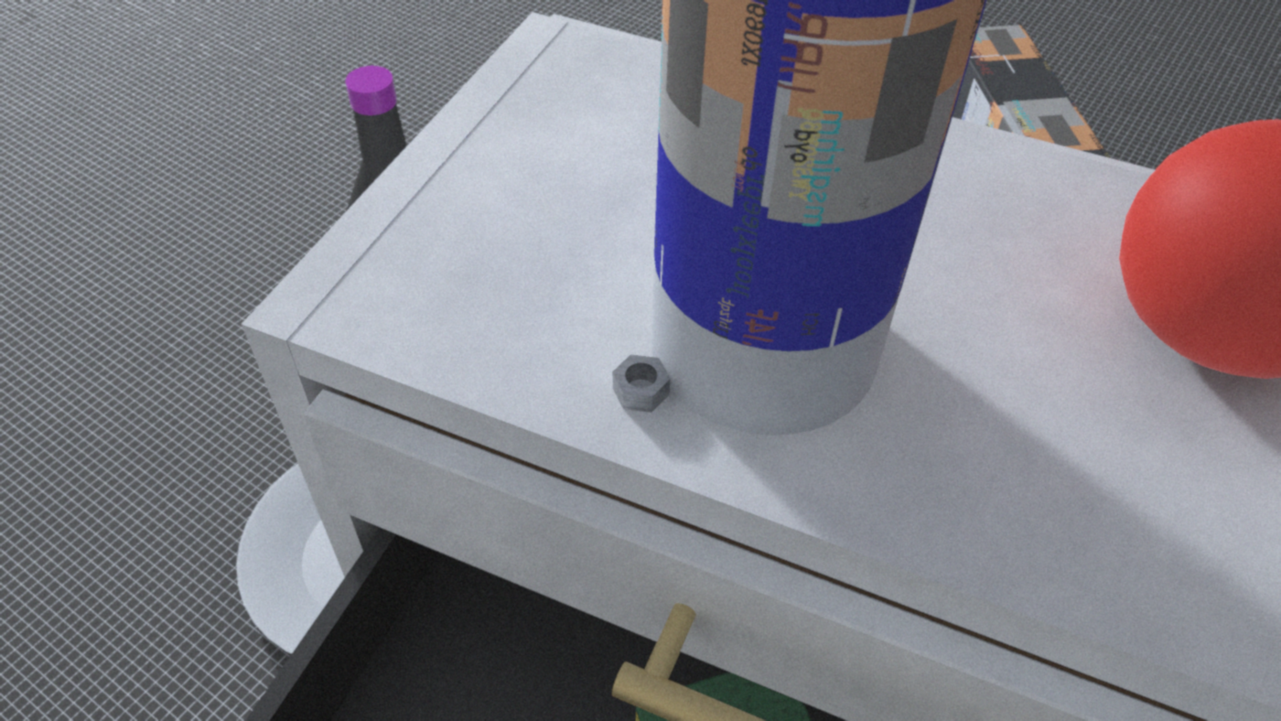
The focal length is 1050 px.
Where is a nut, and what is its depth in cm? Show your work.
Location: (640, 371)
Endpoints: (612, 380), (668, 386)
Span in the image = √((668 - 612)² + (386 - 380)²) = 56 px
Actual span ≈ 1.8 cm
Depth = focal length × actual span / span in the image = 1050 × 1.8 / 56 = 33.8 cm
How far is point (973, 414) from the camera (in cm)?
33.3
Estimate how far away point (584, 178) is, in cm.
40.4
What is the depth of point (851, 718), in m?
0.349
